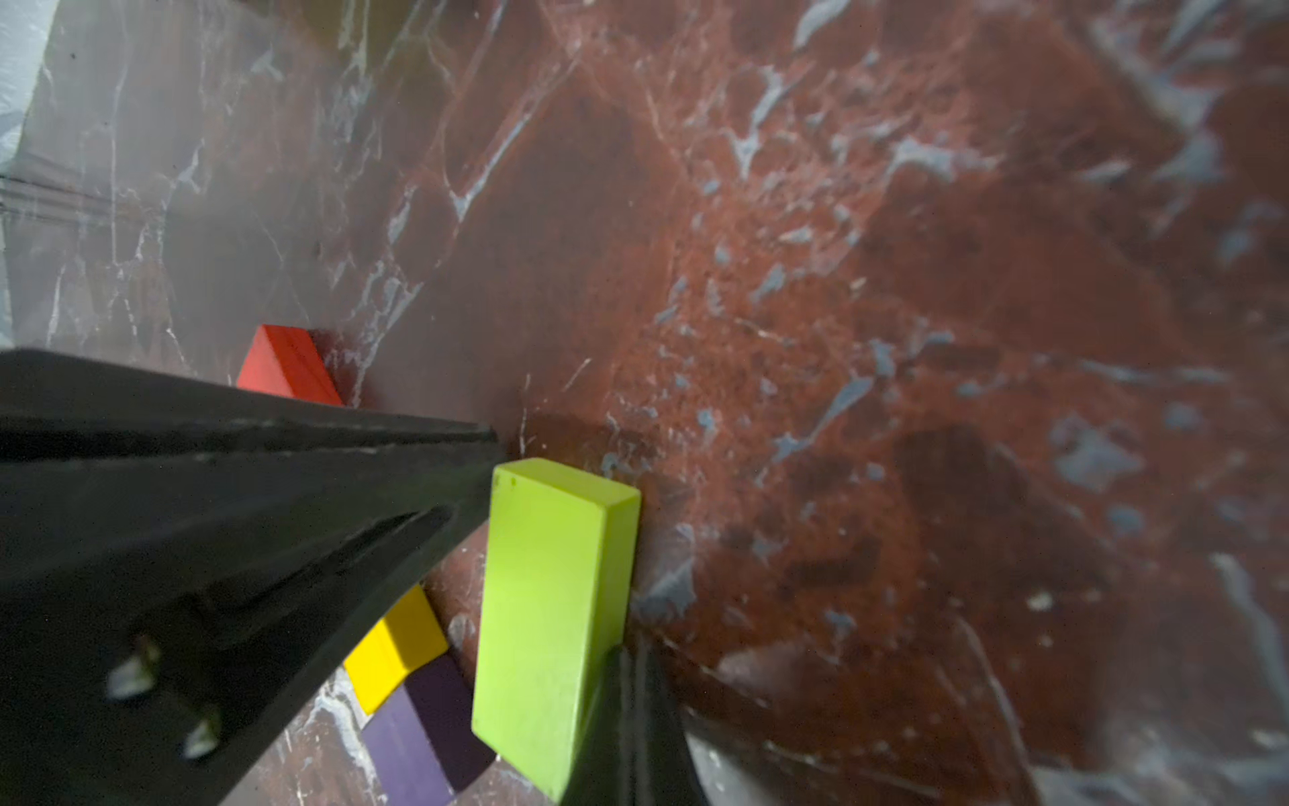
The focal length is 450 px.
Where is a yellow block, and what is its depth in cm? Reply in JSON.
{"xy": [405, 642], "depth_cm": 12.5}
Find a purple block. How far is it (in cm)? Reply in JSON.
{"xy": [427, 751], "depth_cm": 11.6}
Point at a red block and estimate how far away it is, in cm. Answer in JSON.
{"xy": [284, 371], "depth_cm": 14.8}
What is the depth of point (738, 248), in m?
0.084
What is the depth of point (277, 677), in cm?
8.6
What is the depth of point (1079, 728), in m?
0.063
